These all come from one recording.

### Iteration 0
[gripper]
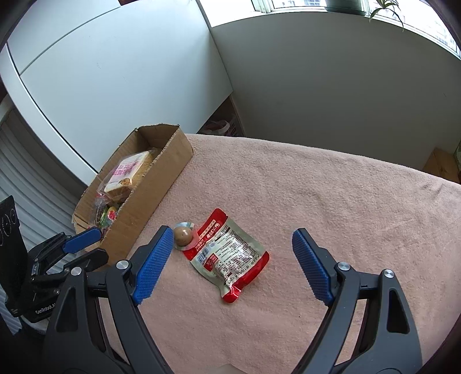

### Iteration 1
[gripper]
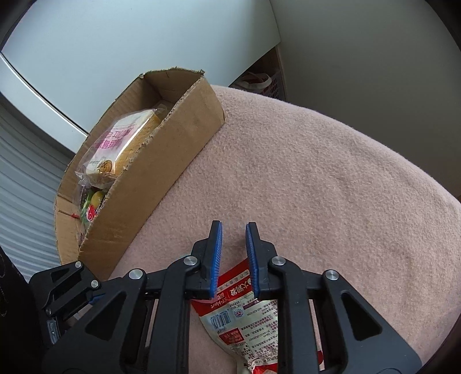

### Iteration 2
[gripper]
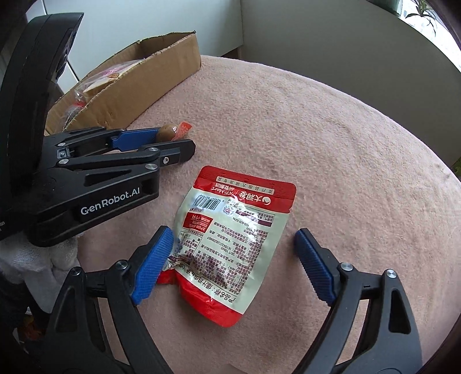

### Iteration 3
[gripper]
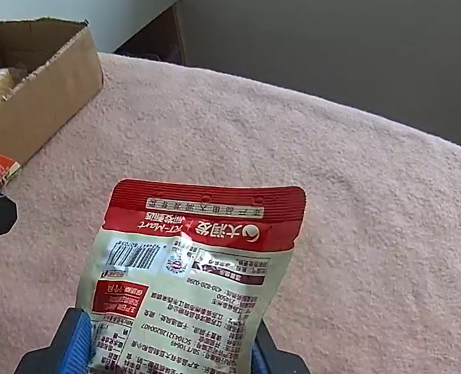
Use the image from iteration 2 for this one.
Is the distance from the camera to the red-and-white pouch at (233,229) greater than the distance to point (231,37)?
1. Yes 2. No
2
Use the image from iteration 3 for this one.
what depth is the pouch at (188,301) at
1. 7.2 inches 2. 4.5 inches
2
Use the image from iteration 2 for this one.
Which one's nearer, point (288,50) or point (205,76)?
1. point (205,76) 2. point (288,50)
1
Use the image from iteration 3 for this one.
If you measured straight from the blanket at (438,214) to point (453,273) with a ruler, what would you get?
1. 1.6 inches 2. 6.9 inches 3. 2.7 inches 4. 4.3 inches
1
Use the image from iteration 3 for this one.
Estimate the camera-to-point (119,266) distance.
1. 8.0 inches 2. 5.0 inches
2
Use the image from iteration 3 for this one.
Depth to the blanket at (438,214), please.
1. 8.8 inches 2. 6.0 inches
1
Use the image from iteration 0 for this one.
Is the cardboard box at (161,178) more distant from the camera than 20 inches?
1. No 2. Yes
1
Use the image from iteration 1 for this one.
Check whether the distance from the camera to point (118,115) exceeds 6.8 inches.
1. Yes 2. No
1
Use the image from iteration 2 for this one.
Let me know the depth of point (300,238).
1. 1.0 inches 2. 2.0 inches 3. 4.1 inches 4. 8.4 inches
3
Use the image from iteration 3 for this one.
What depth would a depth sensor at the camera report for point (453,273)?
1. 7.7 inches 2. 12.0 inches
1
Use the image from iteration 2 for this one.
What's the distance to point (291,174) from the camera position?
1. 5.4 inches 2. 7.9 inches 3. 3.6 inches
1
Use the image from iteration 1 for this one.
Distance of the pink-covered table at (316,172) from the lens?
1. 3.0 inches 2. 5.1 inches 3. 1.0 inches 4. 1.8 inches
2
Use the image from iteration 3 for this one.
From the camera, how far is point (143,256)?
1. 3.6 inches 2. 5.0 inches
2
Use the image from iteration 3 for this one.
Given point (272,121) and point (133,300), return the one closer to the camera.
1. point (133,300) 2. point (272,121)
1
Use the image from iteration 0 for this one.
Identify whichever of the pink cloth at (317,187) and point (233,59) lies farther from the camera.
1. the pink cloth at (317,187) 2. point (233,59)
2
